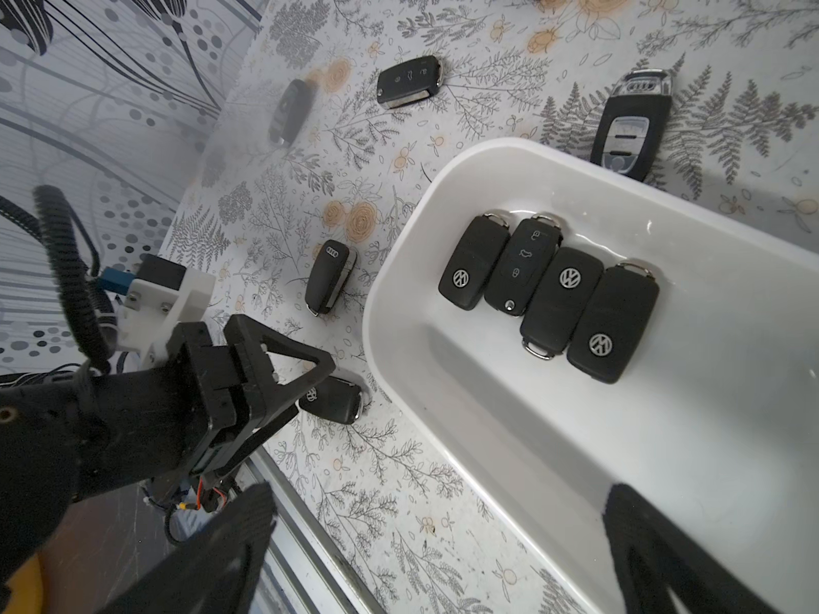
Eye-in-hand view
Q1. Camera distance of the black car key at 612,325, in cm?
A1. 20.1 centimeters

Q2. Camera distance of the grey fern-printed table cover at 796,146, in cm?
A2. 19.2 centimeters

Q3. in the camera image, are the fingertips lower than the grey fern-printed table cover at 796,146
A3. Yes

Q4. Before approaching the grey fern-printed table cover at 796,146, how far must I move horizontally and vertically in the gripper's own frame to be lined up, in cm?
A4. 19.9 centimeters to the right, then 7.7 centimeters up

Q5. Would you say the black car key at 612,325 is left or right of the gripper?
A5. Right

